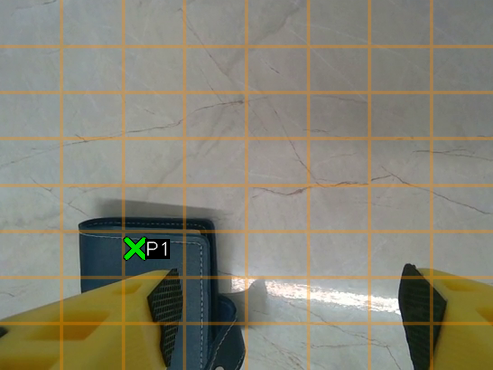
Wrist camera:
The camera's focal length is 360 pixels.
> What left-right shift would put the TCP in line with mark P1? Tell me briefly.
About 79 mm left, I think.
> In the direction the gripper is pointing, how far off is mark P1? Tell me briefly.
Around 74 mm to go.
